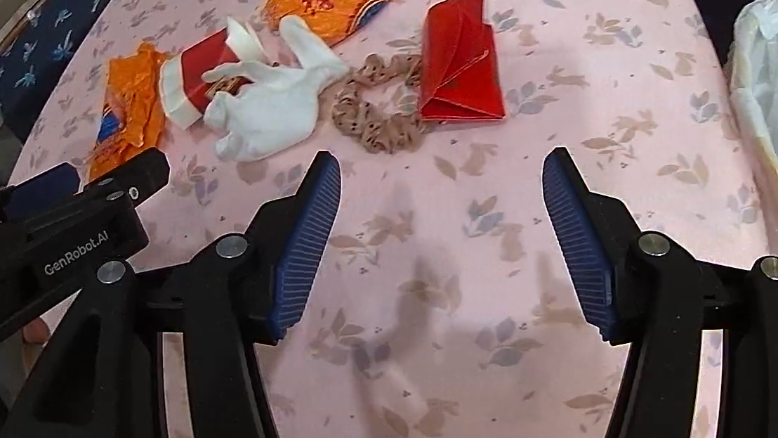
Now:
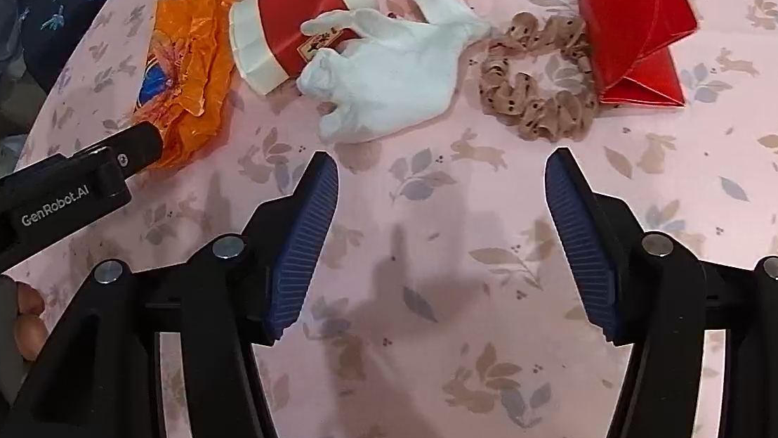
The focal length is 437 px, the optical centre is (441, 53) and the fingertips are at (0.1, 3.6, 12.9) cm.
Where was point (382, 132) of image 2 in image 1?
[267, 153]
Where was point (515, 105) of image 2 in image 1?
[357, 126]
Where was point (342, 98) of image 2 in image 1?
[235, 128]
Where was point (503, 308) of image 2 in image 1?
[349, 280]
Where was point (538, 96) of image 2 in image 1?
[375, 118]
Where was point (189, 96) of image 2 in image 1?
[132, 133]
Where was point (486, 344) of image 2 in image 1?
[338, 309]
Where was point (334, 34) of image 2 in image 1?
[232, 81]
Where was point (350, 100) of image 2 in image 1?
[240, 130]
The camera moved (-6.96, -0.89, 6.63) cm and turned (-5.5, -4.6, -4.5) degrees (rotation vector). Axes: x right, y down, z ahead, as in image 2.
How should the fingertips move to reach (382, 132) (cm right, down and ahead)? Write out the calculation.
In image 1: (267, 153)
Lens distortion: too large to triangulate
Depth ≈ 22.1 cm
Right of the camera ≈ -3.1 cm
Down from the camera ≈ 4.1 cm
Offset = (right, down, depth) - fingertips = (-3.1, 4.1, 22.1) - (0.1, 3.6, 12.9) = (-3.2, 0.5, 9.2) cm
Between the fingers? no
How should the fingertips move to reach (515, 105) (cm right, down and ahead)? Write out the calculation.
In image 1: (357, 126)
Lens distortion: small
Without the rotation = (357, 126) rotated by (5.5, 4.6, 4.5) degrees = (390, 78)
Parallax in x = 390 - 515 = -125 px
Pixels from centre = 390 - 441 = -51 px
Depth = (focal length * move right - pixels from centre * move ahead) / parallax = (437 * (-6.96) - (-51) * 6.63) / (-125) = (-3041.52 - (-338.13)) / (-125) = -2703.39 / (-125) = 21.6 cm
Right of the camera = (x - centre x) * depth / focal length = (515 - 441) * 21.6 / 437 = 3.7 cm
Down from the camera = (y - centre y) * depth / focal length = (105 - 53) * 21.6 / 437 = 2.6 cm
Offset = (right, down, depth) - fingertips = (3.7, 2.6, 21.6) - (0.1, 3.6, 12.9) = (3.6, -1.0, 8.7) cm
Between the fingers? no
